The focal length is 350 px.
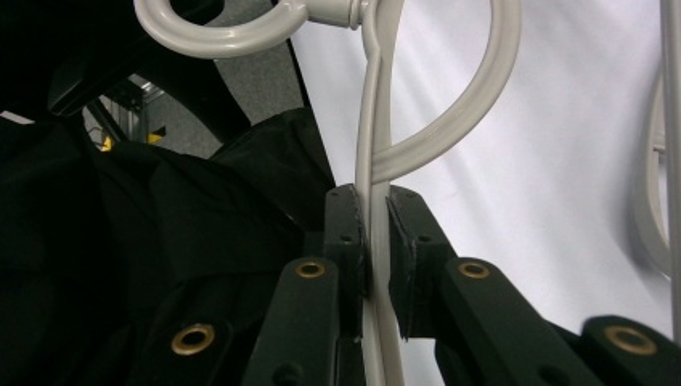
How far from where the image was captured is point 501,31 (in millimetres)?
94

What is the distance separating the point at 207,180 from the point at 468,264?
0.974 feet

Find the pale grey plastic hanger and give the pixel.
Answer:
(373,161)

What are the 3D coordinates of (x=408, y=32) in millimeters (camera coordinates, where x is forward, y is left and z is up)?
(275, -55, 126)

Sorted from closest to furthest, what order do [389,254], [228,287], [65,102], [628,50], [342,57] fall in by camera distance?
[389,254], [628,50], [228,287], [342,57], [65,102]

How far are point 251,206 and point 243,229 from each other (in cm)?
3.5

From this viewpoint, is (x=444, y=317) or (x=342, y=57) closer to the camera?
(x=444, y=317)

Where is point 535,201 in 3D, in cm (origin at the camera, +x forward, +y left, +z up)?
(20.4, -11.5, -0.5)

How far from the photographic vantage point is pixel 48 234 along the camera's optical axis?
11.06 inches

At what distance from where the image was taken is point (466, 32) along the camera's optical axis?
0.256 m

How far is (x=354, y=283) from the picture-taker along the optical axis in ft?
0.252

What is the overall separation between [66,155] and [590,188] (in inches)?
16.84

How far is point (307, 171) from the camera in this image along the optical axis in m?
0.382

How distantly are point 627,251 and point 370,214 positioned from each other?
0.561 feet

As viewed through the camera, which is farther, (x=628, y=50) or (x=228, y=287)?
(x=228, y=287)

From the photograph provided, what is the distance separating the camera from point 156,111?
1.470 metres

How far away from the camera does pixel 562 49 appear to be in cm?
22.6

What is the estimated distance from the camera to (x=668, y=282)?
171 millimetres
